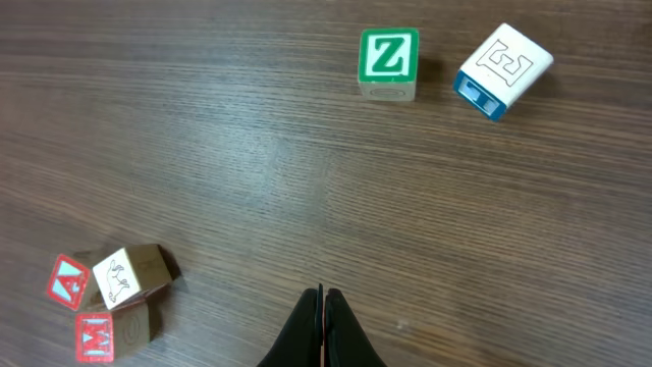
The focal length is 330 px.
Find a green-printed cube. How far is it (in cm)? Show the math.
Pixel: (388, 44)
Edge pixels: (388, 29), (388, 100)
Size in the image = 100 - 29 = 71 px
Real size ~ 3.8 cm
Depth = focal length * real size / size in the image = 330 * 3.8 / 71 = 17.7 cm
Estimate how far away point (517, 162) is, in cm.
18.1
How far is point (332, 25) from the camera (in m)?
0.215
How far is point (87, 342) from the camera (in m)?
0.208
